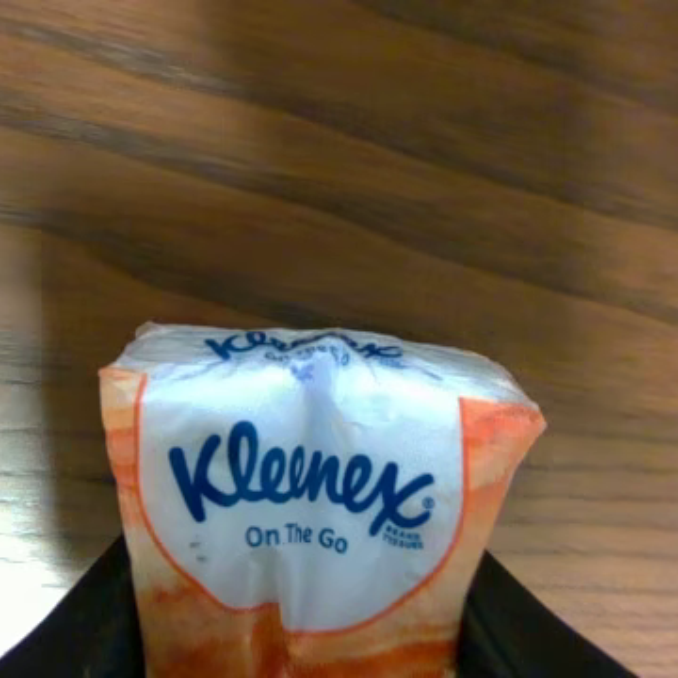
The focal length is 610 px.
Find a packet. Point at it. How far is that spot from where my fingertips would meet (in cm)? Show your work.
Where the fingertips would meet: at (275, 561), depth ≈ 9.5 cm
Packet: at (317, 449), depth ≈ 6.5 cm
Forward = object depth - fingertip depth = 6.5 - 9.5 = -3.0 cm
Right of the fingertips ≈ 0.4 cm
Down from the fingertips ≈ -2.3 cm
Distance = √(forward² + right² + down²) = √((-3.0)² + 0.4² + (-2.3)²) = 3.8 cm
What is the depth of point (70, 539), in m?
0.10
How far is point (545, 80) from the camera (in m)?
0.10
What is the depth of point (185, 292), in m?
0.09
